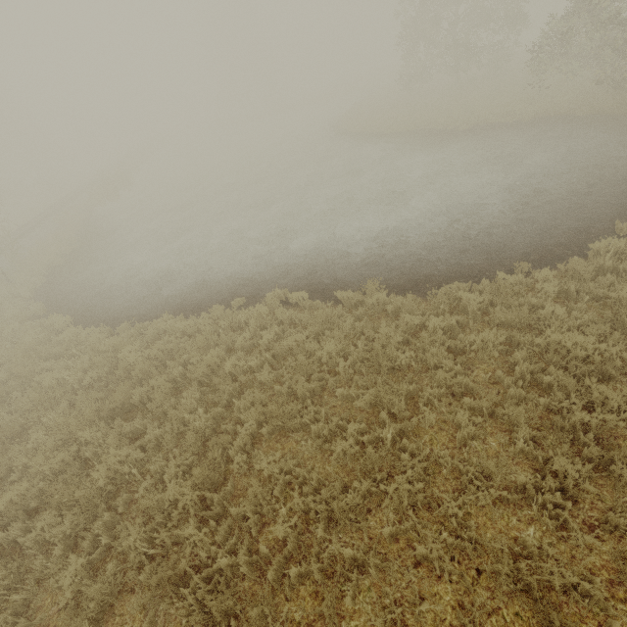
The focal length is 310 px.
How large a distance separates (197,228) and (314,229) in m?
7.42

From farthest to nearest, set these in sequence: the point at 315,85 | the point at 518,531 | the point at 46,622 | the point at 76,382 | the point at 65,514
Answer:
1. the point at 315,85
2. the point at 76,382
3. the point at 65,514
4. the point at 46,622
5. the point at 518,531

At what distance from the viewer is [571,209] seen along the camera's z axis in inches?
362

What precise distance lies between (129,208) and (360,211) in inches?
805

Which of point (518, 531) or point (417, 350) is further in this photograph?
point (417, 350)

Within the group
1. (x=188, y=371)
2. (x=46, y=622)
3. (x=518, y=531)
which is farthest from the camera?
(x=188, y=371)

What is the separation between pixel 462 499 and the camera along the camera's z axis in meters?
4.20

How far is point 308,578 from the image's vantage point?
4.09 metres

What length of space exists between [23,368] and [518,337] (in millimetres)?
12236

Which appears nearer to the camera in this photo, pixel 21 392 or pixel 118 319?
pixel 21 392

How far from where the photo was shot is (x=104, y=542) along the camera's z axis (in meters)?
4.81

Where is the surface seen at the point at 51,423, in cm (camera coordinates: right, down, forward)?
(-546, 230, 653)

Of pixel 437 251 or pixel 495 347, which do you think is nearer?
pixel 495 347

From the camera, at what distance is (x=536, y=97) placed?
18047 mm

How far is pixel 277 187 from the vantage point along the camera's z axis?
18922 millimetres

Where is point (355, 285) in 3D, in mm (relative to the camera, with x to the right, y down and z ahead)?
(1186, -795, 8930)

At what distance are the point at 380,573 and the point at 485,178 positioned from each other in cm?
1346

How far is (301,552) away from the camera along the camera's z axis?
14.2 ft

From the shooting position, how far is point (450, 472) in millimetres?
4566

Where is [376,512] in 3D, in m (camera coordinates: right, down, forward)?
(0.90, 2.84, 4.46)
